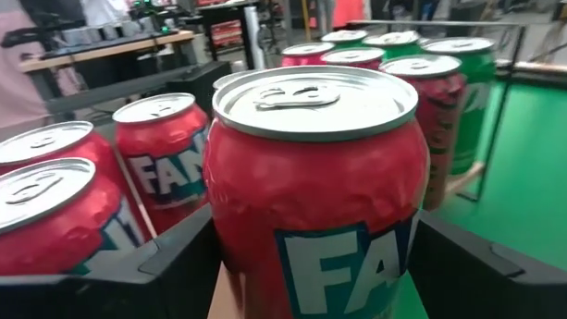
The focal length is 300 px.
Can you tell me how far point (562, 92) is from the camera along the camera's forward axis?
54.4cm

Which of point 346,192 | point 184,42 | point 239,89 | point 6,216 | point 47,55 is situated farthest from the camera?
point 184,42

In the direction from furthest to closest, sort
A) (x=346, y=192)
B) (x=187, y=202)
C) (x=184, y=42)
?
(x=184, y=42), (x=187, y=202), (x=346, y=192)

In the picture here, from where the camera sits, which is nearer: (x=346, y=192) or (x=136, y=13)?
(x=346, y=192)

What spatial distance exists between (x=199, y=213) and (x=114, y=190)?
0.071 meters

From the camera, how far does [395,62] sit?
0.231 m

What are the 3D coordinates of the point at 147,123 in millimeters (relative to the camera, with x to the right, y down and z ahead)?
(-85, -22, 187)

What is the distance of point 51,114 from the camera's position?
2.259 metres

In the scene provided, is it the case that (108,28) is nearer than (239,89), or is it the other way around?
(239,89)

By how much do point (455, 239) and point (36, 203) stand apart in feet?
0.485

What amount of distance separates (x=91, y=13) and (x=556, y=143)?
3.153 m

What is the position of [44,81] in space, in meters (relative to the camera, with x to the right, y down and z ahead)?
(-1.772, -0.576, 2.216)

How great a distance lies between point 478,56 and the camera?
0.236 meters

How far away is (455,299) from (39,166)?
0.180m

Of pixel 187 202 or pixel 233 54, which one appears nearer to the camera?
pixel 187 202

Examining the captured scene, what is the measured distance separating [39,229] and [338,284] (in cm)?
11.1

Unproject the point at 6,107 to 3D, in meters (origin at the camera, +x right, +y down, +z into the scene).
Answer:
(-3.404, -0.636, 3.674)

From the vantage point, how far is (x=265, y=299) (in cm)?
7.9

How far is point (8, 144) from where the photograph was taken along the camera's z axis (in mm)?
177

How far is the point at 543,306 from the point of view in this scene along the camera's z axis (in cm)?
5.2

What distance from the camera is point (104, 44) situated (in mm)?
2349

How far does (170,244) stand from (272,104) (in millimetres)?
42

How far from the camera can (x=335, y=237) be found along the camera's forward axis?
6.6 cm
